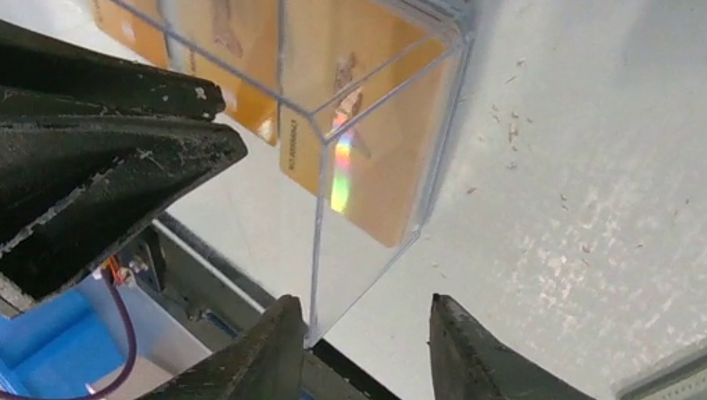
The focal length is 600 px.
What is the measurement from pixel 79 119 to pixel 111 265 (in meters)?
0.356

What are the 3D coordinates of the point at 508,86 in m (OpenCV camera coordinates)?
(0.042, -0.031, 0.163)

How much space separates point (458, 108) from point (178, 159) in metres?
0.087

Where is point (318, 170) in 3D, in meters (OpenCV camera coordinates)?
(-0.013, -0.010, 0.216)

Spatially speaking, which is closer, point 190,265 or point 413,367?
point 413,367

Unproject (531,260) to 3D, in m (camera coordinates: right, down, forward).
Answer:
(0.058, 0.020, 0.192)

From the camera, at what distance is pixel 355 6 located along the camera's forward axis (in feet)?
0.557

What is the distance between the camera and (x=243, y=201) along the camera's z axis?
30.3 cm

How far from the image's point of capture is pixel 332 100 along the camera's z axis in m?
0.187

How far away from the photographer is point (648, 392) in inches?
7.37

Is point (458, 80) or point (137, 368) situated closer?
point (458, 80)

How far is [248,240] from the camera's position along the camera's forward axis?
0.324 metres

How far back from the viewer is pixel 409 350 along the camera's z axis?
0.902 ft

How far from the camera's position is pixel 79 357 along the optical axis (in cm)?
59.3

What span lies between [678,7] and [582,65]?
2.5 cm

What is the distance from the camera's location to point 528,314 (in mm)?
207

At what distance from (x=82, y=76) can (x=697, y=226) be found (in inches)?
7.13

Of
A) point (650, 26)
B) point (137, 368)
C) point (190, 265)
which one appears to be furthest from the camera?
point (137, 368)

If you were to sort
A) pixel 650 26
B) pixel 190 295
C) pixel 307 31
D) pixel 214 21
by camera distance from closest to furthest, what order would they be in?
1. pixel 650 26
2. pixel 307 31
3. pixel 214 21
4. pixel 190 295

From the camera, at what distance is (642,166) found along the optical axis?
14.9cm

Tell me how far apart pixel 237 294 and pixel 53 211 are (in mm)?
210

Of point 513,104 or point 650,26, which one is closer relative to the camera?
point 650,26

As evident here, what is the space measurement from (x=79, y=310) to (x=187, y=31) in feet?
1.537
